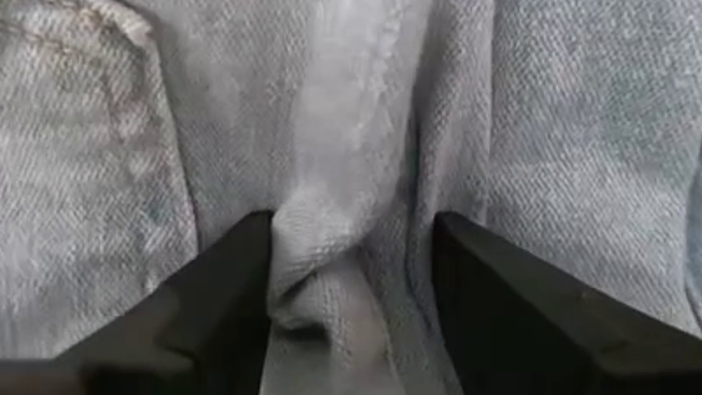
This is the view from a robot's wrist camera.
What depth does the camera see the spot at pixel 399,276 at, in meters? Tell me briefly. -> In camera coordinates, the spot at pixel 399,276 has a depth of 0.119 m.
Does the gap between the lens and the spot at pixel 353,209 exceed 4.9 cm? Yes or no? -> yes
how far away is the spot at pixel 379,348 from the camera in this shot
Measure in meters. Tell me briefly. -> In this image, the depth of the spot at pixel 379,348 is roughly 0.119 m.
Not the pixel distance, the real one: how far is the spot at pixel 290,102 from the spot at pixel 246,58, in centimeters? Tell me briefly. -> distance from the spot at pixel 290,102 to the spot at pixel 246,58 is roughly 1.3 cm
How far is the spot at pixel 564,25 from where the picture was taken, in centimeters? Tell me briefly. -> Looking through the camera, the spot at pixel 564,25 is about 10.9 cm away.
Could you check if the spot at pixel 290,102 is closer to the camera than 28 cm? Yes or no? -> yes
